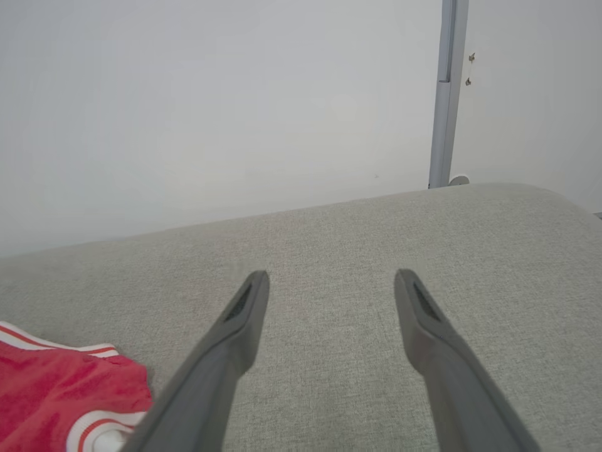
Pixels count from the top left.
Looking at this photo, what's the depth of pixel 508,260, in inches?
10.8 inches

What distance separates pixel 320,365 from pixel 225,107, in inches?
16.4 inches

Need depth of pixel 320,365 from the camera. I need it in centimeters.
22.1 centimeters

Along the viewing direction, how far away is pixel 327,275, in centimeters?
29.2 centimeters

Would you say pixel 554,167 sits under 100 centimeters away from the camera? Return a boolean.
True

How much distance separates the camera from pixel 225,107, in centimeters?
49.5 centimeters

